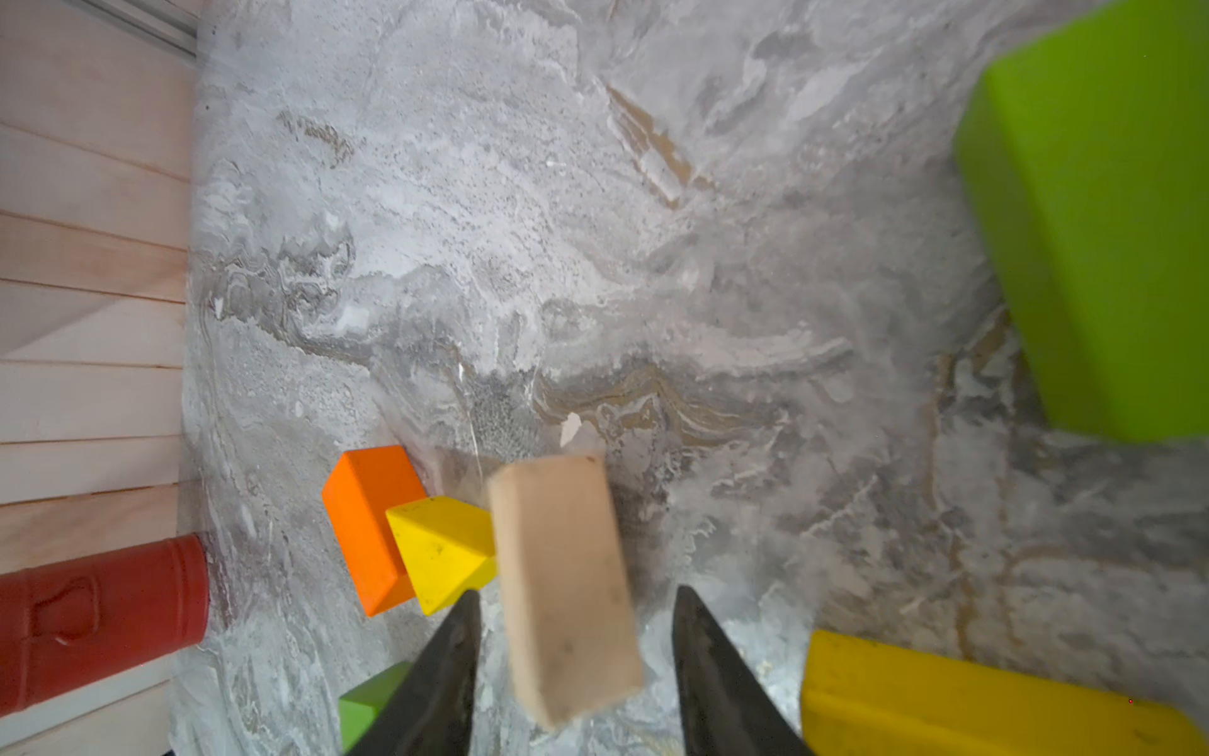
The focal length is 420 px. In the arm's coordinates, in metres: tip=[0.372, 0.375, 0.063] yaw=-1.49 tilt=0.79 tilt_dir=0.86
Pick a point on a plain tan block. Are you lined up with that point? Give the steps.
Plain tan block: pixel (568, 610)
Where the gripper would land if lowered straight down: (665, 557)
Error right in the image ≈ -0.010 m
Error up in the image ≈ -0.004 m
Image right, in the arm's axes = (cos(yaw), sin(yaw)) = (cos(-1.49), sin(-1.49)) = (0.081, -0.997)
Image up, in the arm's axes = (-sin(yaw), cos(yaw)) = (0.997, 0.081)
Move = error right · image right + error up · image up = -0.010 · (0.081, -0.997) + (-0.004) · (0.997, 0.081) = (-0.005, 0.010) m
New position = tip + move = (0.372, 0.375) + (-0.005, 0.010) = (0.367, 0.385) m
Length of the move = √((-0.005)² + 0.010²) = 0.011 m
Lined up (within 0.02 m)? 0.011 < 0.02, so yes
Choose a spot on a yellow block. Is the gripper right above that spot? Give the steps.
Yellow block: pixel (888, 699)
Where the gripper would land if lowered straight down: (665, 557)
Error right in the image ≈ 0.055 m
Error up in the image ≈ -0.009 m
Image right, in the arm's axes = (cos(yaw), sin(yaw)) = (cos(-1.49), sin(-1.49)) = (0.081, -0.997)
Image up, in the arm's axes = (-sin(yaw), cos(yaw)) = (0.997, 0.081)
Move = error right · image right + error up · image up = 0.055 · (0.081, -0.997) + (-0.009) · (0.997, 0.081) = (-0.005, -0.056) m
New position = tip + move = (0.372, 0.375) + (-0.005, -0.056) = (0.367, 0.319) m
Length of the move = √((-0.005)² + (-0.056)²) = 0.056 m
Lined up (within 0.02 m)? 0.056 ≥ 0.02, so no
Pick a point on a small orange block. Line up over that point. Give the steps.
Small orange block: pixel (371, 481)
Where the gripper would land if lowered straight down: (665, 557)
Error right in the image ≈ -0.123 m
Error up in the image ≈ 0.013 m
Image right, in the arm's axes = (cos(yaw), sin(yaw)) = (cos(-1.49), sin(-1.49)) = (0.081, -0.997)
Image up, in the arm's axes = (-sin(yaw), cos(yaw)) = (0.997, 0.081)
Move = error right · image right + error up · image up = -0.123 · (0.081, -0.997) + 0.013 · (0.997, 0.081) = (0.003, 0.124) m
New position = tip + move = (0.372, 0.375) + (0.003, 0.124) = (0.375, 0.499) m
Length of the move = √(0.003² + 0.124²) = 0.124 m
Already lined up (within 0.02 m)? 0.124 ≥ 0.02, so no
